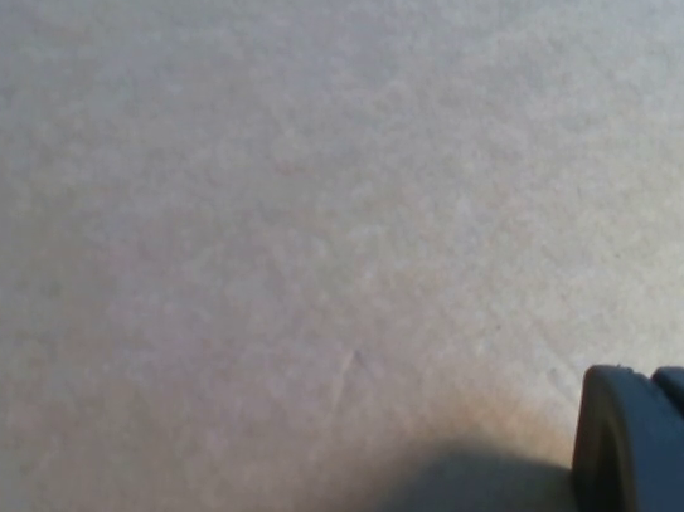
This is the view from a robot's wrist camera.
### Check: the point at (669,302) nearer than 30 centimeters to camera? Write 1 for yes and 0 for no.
1

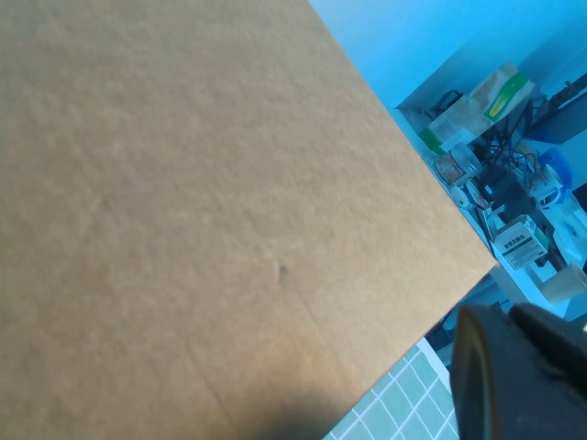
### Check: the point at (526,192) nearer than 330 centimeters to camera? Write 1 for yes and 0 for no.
1

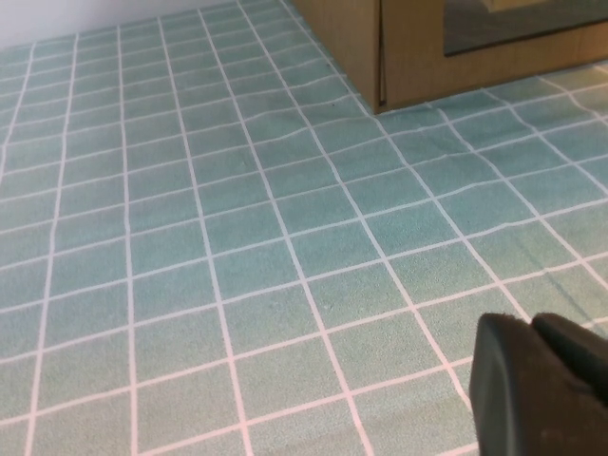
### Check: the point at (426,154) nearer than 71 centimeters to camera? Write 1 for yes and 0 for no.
1

